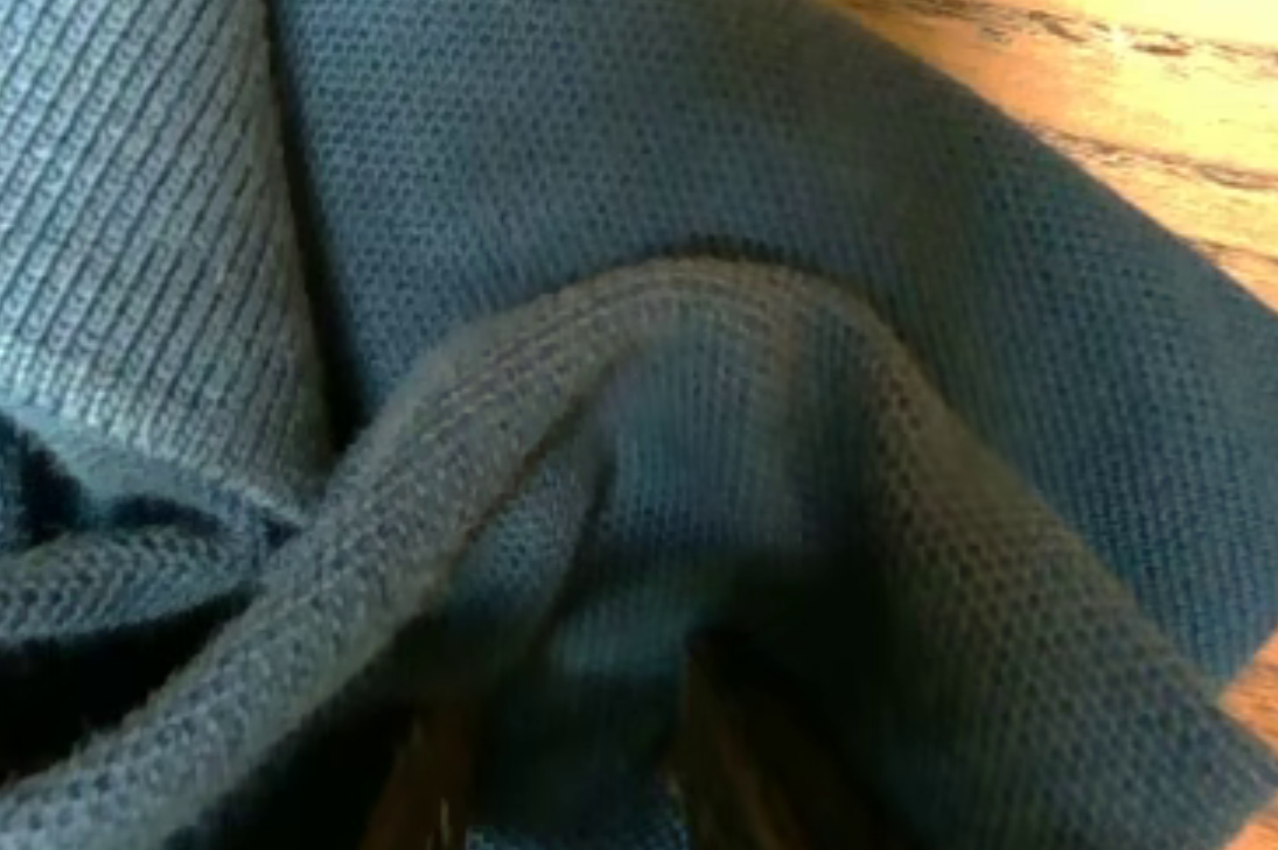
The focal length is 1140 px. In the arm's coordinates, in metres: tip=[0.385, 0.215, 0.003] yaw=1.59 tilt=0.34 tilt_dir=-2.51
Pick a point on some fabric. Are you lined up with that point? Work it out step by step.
Fabric: pixel (243, 299)
Going straight down, the gripper lands at: (568, 692)
Offset right in the image ~ -0.023 m
Offset up in the image ~ 0.033 m
Image right, in the arm's axes = (cos(yaw), sin(yaw)) = (cos(1.59), sin(1.59)) = (-0.019, 1.000)
Image up, in the arm's axes = (-sin(yaw), cos(yaw)) = (-1.000, -0.019)
Move = offset right * image right + offset up * image up = -0.023 * (-0.019, 1.000) + 0.033 * (-1.000, -0.019) = (-0.033, -0.024) m
Target = tip + move = (0.385, 0.215) + (-0.033, -0.024) = (0.352, 0.191) m
Distance to move = sqrt((-0.033)**2 + (-0.024)**2) = 0.041 m
Lined up (within 0.02 m)? 0.041 >= 0.02, so no
